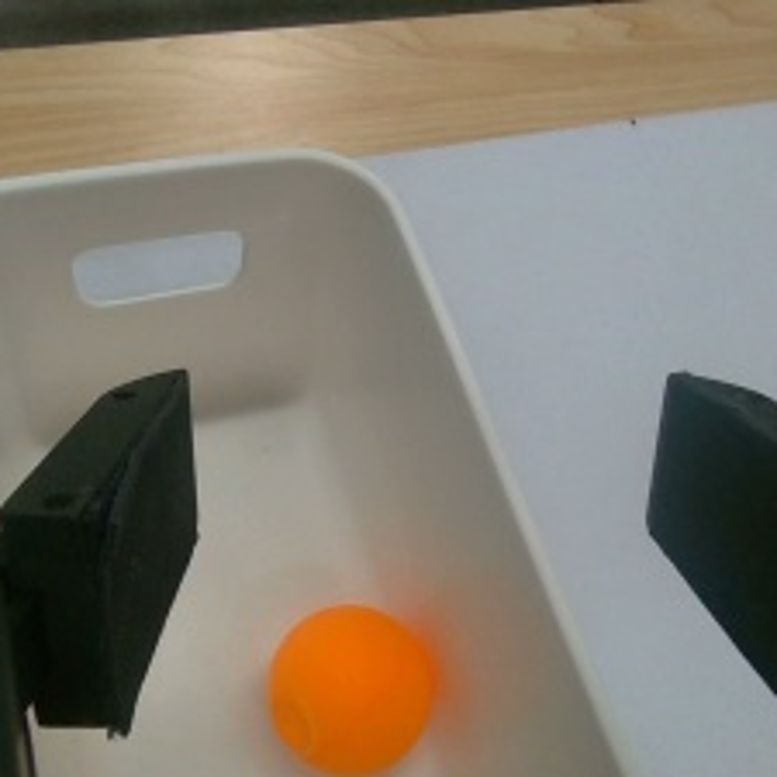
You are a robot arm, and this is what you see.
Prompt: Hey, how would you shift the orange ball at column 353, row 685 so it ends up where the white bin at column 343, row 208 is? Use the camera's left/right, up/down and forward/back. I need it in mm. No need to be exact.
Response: Left 2mm, up 113mm, back 8mm.

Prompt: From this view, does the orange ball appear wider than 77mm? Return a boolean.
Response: False

